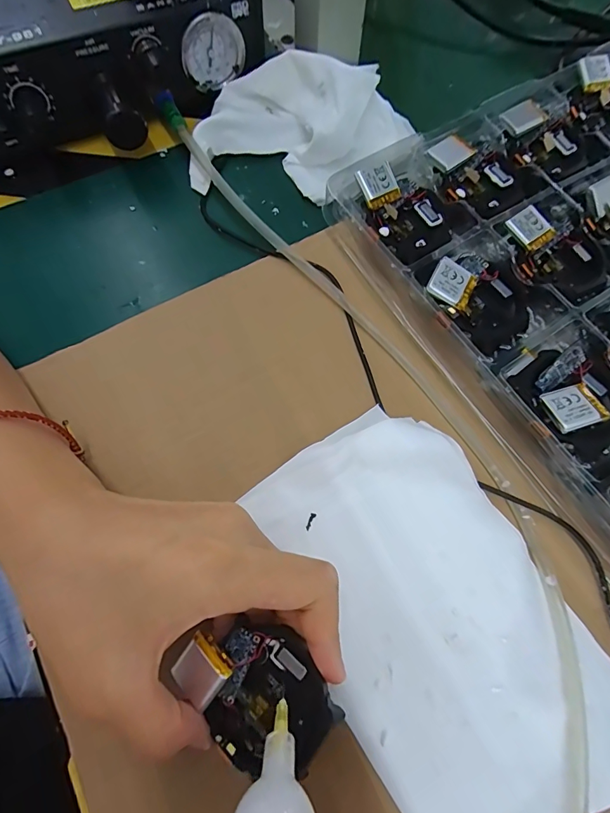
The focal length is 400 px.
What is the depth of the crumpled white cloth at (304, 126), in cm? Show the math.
Edge pixels: (195, 139), (414, 131)
True size ≈ 15.0 cm
Size in pixels = √((414 - 195)² + (139 - 131)²) = 219 px
Depth = focal length · true size / size in pixels = 400 · 15.0 / 219 = 27.4 cm
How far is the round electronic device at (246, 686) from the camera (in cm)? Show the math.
Edge pixels: (194, 632), (300, 780)
True size ≈ 7.2 cm
Size in pixels = √((300 - 194)² + (780 - 632)²) = 182 px
Depth = focal length · true size / size in pixels = 400 · 7.2 / 182 = 15.8 cm
